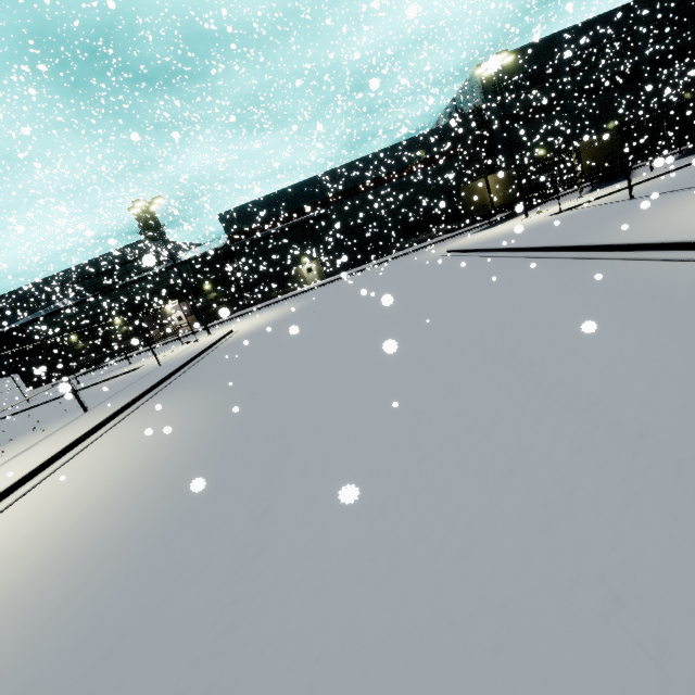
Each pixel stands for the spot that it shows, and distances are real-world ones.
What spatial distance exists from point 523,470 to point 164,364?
19355mm

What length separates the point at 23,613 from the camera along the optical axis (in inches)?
153

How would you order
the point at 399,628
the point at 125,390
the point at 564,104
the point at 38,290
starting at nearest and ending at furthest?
the point at 399,628 → the point at 125,390 → the point at 564,104 → the point at 38,290

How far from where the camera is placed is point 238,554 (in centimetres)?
355

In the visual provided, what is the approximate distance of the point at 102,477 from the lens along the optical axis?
6.99 m

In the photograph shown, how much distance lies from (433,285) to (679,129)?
2893 centimetres

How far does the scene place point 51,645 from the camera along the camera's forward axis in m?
3.28

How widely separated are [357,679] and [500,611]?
98cm

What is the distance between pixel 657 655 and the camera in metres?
1.78

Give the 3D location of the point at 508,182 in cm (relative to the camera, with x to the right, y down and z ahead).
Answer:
(1379, -1407, 2972)

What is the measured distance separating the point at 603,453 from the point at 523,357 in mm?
2411

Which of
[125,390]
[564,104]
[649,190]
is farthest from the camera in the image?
[564,104]

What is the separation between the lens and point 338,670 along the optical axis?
222cm

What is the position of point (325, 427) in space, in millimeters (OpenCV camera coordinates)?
(-353, 1267, 5516)

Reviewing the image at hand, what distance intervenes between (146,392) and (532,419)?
44.2ft

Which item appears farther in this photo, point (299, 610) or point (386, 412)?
point (386, 412)

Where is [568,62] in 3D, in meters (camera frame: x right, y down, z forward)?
(23.11, -29.81, 36.34)

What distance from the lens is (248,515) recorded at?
409 centimetres

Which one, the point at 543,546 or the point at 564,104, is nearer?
the point at 543,546

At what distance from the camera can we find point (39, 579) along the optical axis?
440 centimetres

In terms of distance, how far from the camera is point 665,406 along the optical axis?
3369 mm

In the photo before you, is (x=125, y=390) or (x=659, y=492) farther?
(x=125, y=390)

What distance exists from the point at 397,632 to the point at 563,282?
327 inches
